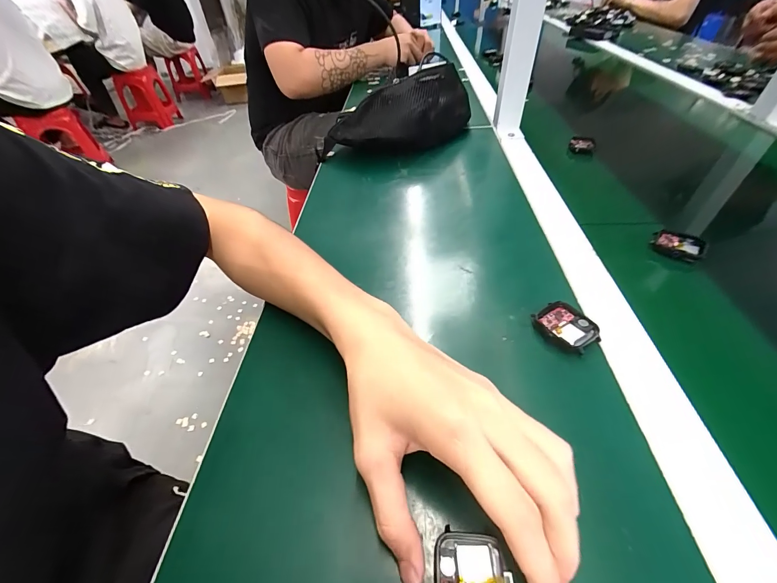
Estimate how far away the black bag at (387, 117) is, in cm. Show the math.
Edges: (322, 149), (469, 100)
Actual size ≈ 25.1 cm
Apparent size = √((469 − 322)² + (149 − 100)²) = 155 px
Focal length ≈ 330 px
Distance from the camera = focal length × actual size ÷ apparent size = 330 × 25.1 ÷ 155 = 53.4 cm
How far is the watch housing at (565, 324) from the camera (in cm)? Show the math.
Edges: (541, 309), (589, 345)
Actual size ≈ 5.0 cm
Apparent size = √((589 − 541)² + (345 − 309)²) = 60 px
Distance from the camera = focal length × actual size ÷ apparent size = 330 × 5.0 ÷ 60 = 27.5 cm
